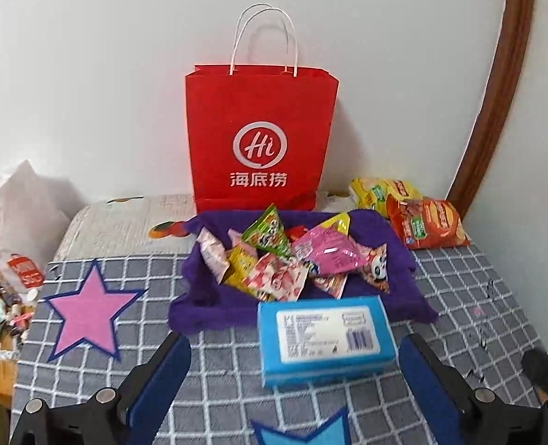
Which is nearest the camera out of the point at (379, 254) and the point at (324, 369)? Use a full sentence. Out of the point at (379, 254) and the point at (324, 369), closest to the camera is the point at (324, 369).
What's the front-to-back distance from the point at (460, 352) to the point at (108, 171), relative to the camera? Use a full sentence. From the viewpoint, the point at (108, 171) is farther than the point at (460, 352) by approximately 8 in.
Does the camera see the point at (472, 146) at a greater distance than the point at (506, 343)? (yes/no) yes
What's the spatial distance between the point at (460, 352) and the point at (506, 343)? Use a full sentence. Between the point at (460, 352) and the point at (506, 343), the distance is 5 in.
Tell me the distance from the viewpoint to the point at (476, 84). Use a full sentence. The camera is separated from the point at (476, 84) by 21 in.
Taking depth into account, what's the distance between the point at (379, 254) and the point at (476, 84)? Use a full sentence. Going straight from the point at (379, 254) to the point at (476, 84) covers 21 in.
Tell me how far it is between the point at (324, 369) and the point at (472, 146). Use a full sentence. A string stretched from the point at (324, 369) to the point at (472, 146) would measure 28 in.
